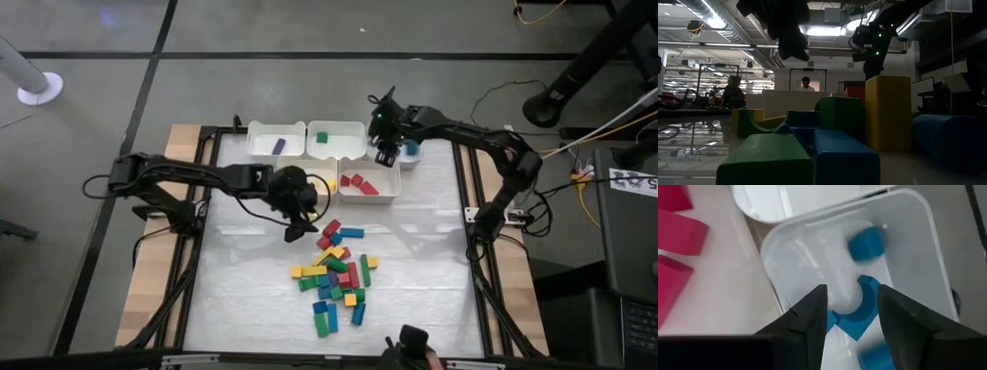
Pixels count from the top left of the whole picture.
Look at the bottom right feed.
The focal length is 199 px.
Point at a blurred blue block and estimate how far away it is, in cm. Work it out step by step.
Position in the image: (867, 245)
Edge pixels: (861, 230), (875, 259)
Span in the image = sqrt((875 - 861)^2 + (259 - 230)^2) = 32 px
True span ≈ 3.5 cm
Distance = focal length * true span / span in the image = 199 * 3.5 / 32 = 21.8 cm
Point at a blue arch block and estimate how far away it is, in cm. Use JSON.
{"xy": [853, 316], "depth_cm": 21.7}
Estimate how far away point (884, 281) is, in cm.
24.2
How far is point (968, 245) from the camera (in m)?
1.418
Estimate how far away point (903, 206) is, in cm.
17.6
